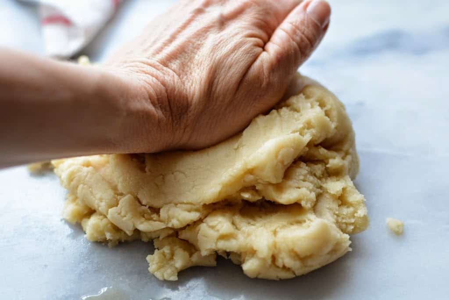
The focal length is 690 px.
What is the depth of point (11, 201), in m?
0.52
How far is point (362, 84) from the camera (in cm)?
60.2
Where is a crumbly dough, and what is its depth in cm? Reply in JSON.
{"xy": [232, 194], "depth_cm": 44.9}
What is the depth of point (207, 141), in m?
0.47
